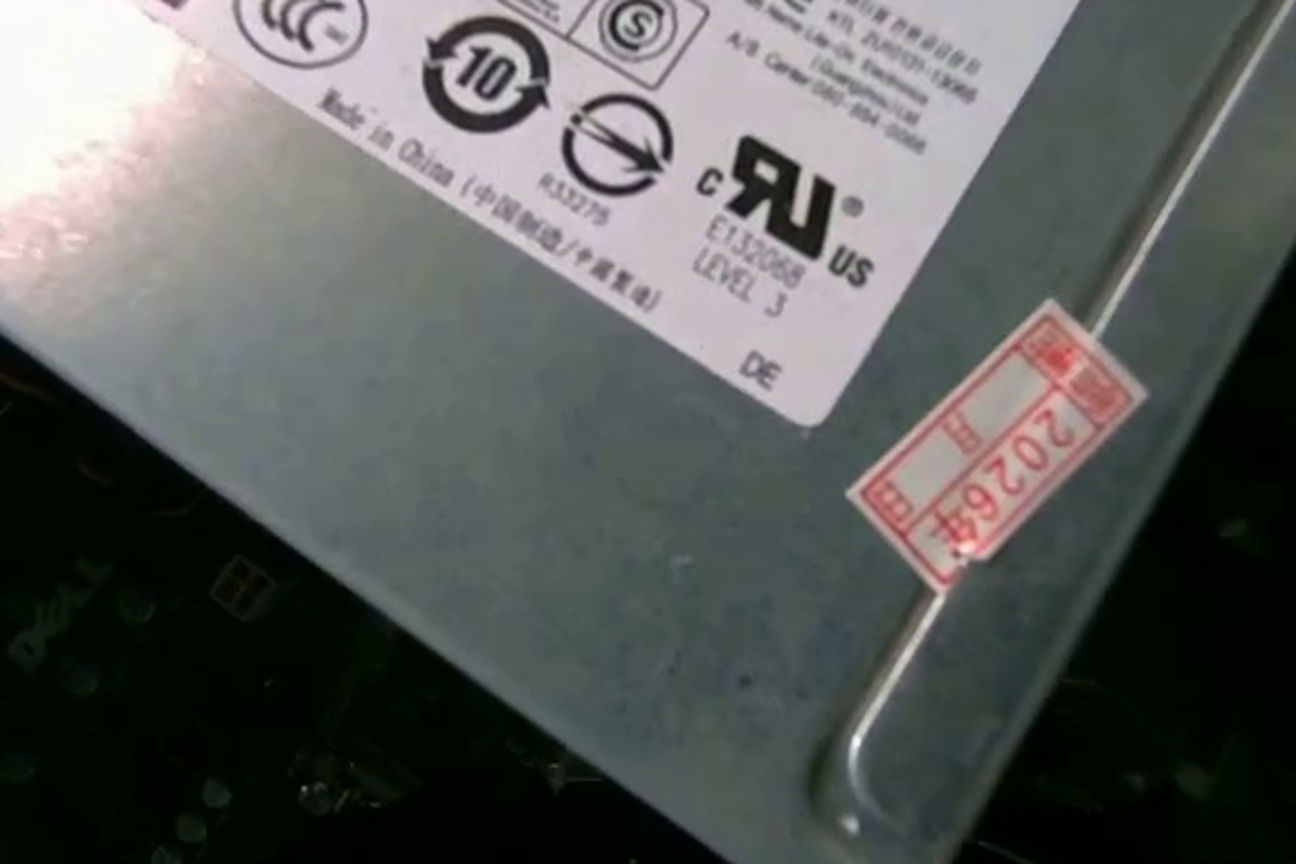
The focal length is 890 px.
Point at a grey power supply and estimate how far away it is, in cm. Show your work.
Location: (596, 364)
Opposite edges: (12, 338), (1240, 338)
Apparent size = 1240 - 12 = 1228 px
Real size ≈ 6.4 cm
Depth = focal length · real size / apparent size = 890 · 6.4 / 1228 = 4.6 cm
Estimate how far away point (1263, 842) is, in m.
0.168
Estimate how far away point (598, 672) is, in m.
0.043
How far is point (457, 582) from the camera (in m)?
0.044
